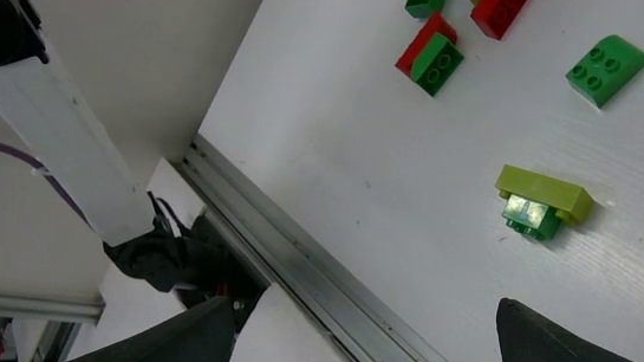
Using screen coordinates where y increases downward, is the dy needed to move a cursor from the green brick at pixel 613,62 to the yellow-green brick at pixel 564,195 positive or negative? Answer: positive
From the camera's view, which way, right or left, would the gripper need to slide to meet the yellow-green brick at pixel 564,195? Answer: right
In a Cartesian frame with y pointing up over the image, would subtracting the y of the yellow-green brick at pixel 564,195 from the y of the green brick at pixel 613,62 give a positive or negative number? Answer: positive
